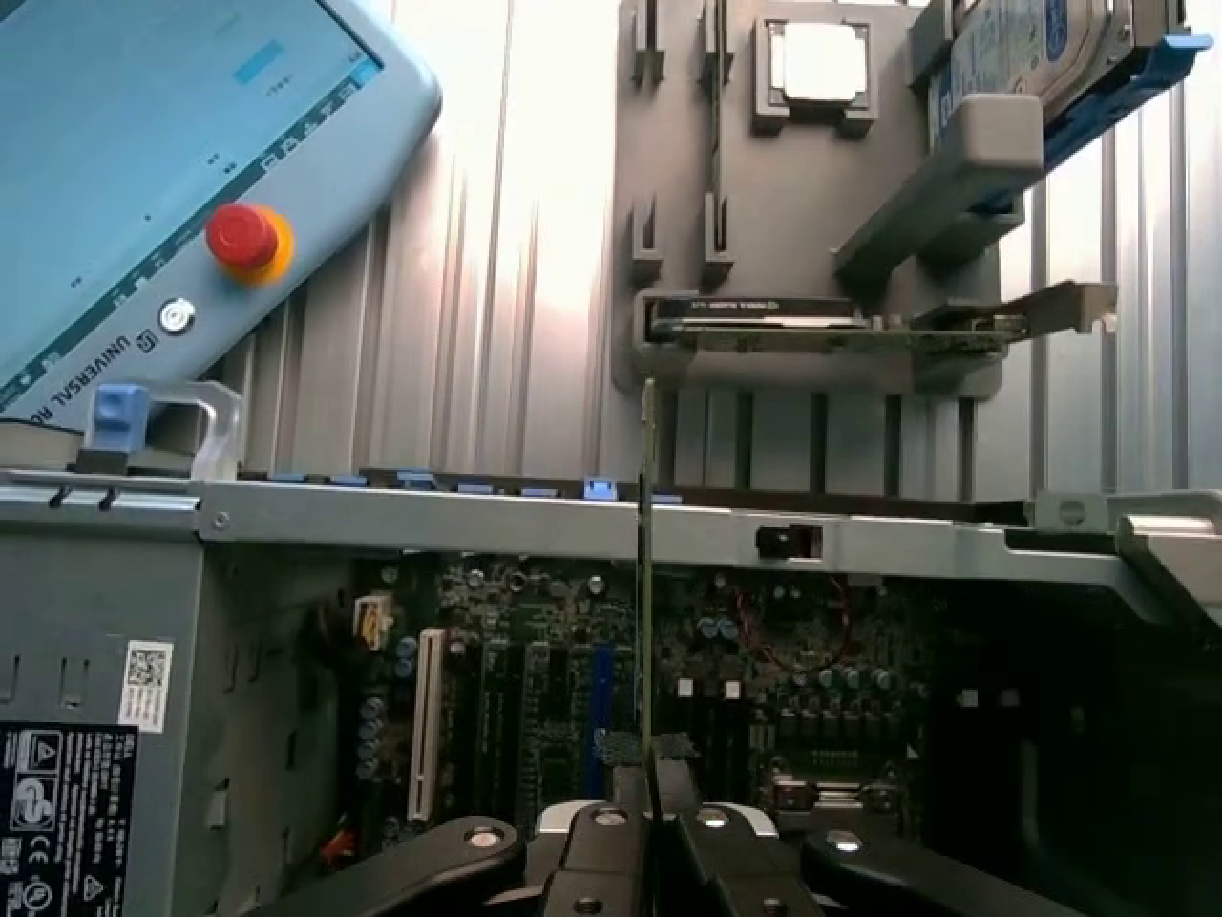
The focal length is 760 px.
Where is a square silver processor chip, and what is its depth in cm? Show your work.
Location: (821, 65)
Opposite edges: (770, 63), (867, 63)
Size in the image = 867 - 770 = 97 px
Actual size ~ 5.2 cm
Distance from the camera = focal length * actual size / size in the image = 760 * 5.2 / 97 = 40.7 cm
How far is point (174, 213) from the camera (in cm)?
36.3
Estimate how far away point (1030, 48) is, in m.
0.306
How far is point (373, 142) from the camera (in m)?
0.362
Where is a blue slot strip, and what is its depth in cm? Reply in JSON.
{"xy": [604, 654], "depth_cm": 36.1}
